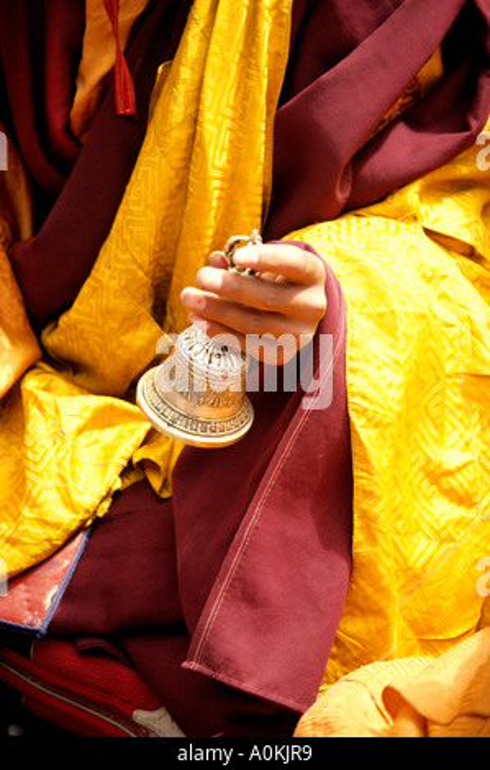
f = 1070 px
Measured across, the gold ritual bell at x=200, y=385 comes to 8 centimeters.
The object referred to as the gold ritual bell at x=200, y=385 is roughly 16 centimeters long.
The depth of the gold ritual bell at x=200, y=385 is 82 centimeters.
